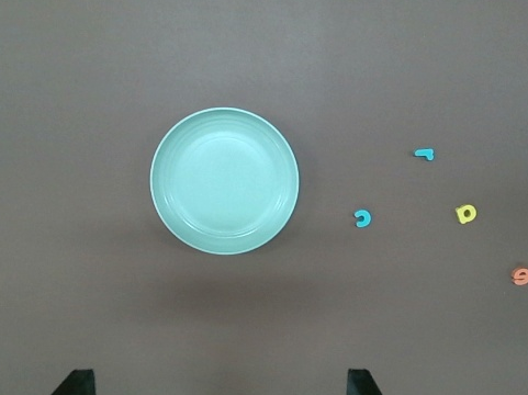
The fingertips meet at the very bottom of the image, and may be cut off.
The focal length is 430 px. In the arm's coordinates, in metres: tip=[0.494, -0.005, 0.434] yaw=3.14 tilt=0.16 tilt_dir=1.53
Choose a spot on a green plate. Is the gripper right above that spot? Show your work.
Green plate: at (223, 181)
Spot straight below the gripper: (243, 185)
Error right in the image ≈ -0.027 m
Error up in the image ≈ 0.006 m
Image right, in the arm's axes = (cos(yaw), sin(yaw)) = (cos(3.14), sin(3.14)) = (-1.000, 0.002)
Image up, in the arm's axes = (-sin(yaw), cos(yaw)) = (-0.002, -1.000)
Move = error right · image right + error up · image up = -0.027 · (-1.000, 0.002) + 0.006 · (-0.002, -1.000) = (0.027, -0.006) m
Goal = tip + move = (0.494, -0.005) + (0.027, -0.006) = (0.521, -0.011) m
Distance to move = √(0.027² + (-0.006)²) = 0.028 m
Lined up (within 0.02 m)? 0.028 ≥ 0.02, so no
